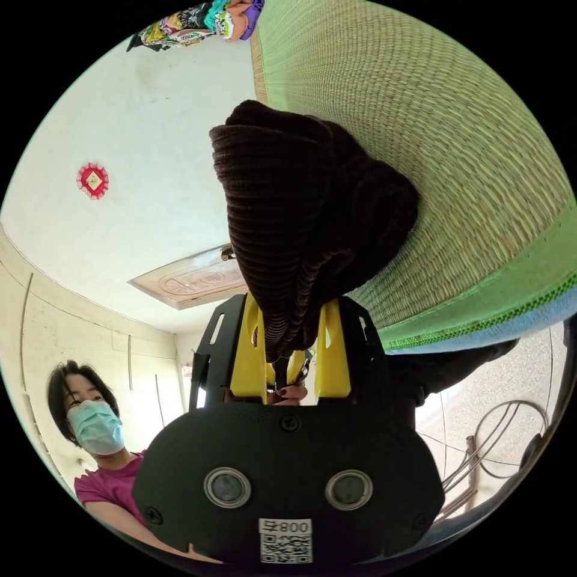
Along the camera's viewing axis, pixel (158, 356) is two hundred ninety-one centimetres out.
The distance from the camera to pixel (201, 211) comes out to one hundred ten centimetres.
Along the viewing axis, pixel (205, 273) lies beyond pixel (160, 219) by ninety-one centimetres.
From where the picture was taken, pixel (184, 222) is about one hundred fourteen centimetres away.
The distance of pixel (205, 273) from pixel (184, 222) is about eighty-seven centimetres.
